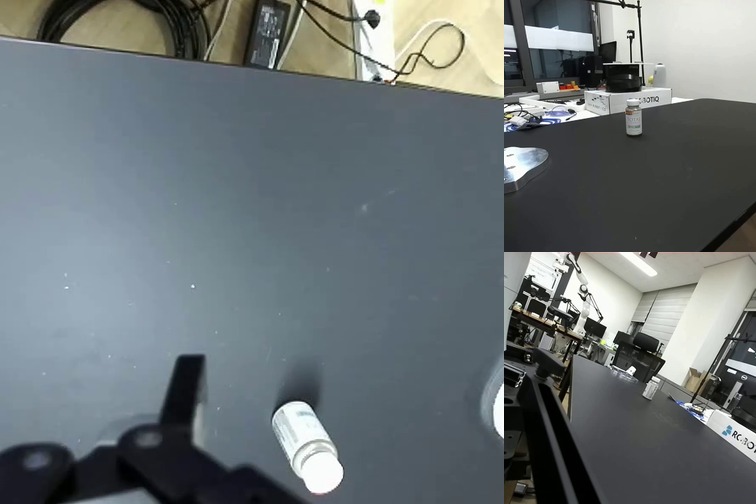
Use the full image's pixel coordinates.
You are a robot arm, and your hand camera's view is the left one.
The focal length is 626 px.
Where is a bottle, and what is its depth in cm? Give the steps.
Location: (306, 445)
Edge pixels: (287, 459), (328, 435)
Apparent size = sqrt((328 - 287)^2 + (459 - 435)^2) = 48 px
Actual size: about 4.9 cm
Depth = focal length * actual size / apparent size = 626 * 4.9 / 48 = 63.9 cm
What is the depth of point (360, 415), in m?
0.761
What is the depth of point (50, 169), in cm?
55.0
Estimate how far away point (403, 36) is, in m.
1.525
